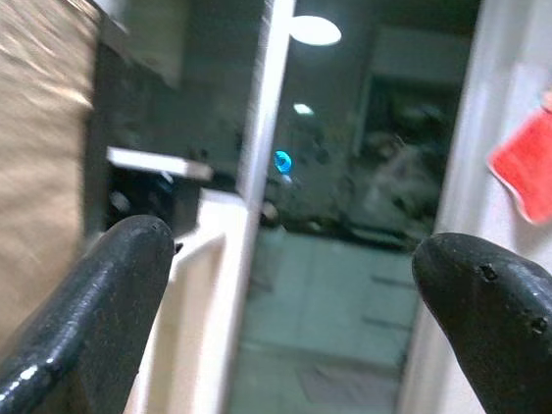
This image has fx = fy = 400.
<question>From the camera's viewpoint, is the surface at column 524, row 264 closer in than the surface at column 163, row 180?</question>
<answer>Yes</answer>
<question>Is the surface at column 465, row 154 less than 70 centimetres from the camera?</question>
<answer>No</answer>
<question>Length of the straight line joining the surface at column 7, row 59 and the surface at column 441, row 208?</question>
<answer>~100 centimetres</answer>
